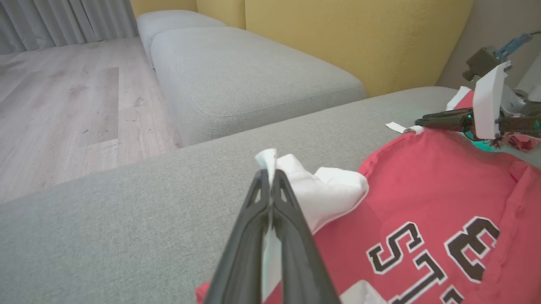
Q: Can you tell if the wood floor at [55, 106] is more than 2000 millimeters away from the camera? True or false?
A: false
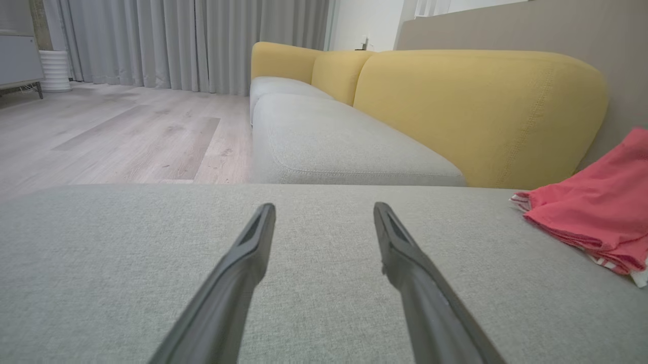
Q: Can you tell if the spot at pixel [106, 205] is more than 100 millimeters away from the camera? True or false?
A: true
